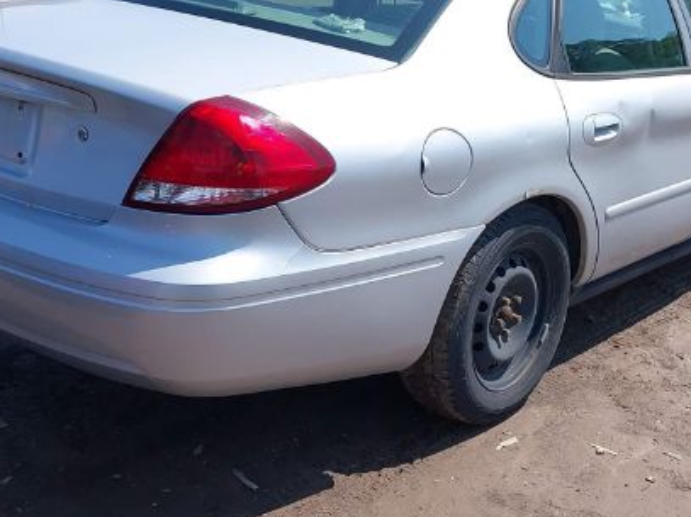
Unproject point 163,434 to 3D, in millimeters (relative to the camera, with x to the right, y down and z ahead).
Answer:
(-546, 533, 3871)

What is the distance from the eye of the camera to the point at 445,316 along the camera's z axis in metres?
3.64

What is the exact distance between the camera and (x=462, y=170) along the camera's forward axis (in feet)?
11.5

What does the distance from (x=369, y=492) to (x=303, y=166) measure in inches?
41.4

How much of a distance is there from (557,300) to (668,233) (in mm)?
763

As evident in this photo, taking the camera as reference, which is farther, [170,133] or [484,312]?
[484,312]

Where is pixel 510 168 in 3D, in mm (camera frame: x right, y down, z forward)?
(490, -267, 3652)

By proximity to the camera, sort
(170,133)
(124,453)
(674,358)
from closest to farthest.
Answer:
(170,133) < (124,453) < (674,358)

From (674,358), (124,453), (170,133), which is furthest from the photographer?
(674,358)

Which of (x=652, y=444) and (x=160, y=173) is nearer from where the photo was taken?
(x=160, y=173)

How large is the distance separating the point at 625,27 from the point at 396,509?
195 centimetres

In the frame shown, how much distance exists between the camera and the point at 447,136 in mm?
3454

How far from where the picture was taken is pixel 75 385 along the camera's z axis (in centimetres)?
416

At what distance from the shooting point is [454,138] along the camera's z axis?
11.4 feet

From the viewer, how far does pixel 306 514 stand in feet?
11.5

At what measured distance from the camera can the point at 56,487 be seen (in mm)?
3552

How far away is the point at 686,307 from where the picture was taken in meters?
5.21

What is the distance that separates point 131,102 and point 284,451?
125 cm

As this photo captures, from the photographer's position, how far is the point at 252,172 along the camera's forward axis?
3.09 metres

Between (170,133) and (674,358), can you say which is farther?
(674,358)

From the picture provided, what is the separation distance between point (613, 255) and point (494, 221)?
79 cm

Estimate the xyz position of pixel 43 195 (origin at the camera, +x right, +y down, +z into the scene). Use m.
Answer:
(-0.78, -0.17, 3.29)

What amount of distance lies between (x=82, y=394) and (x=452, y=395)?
120cm
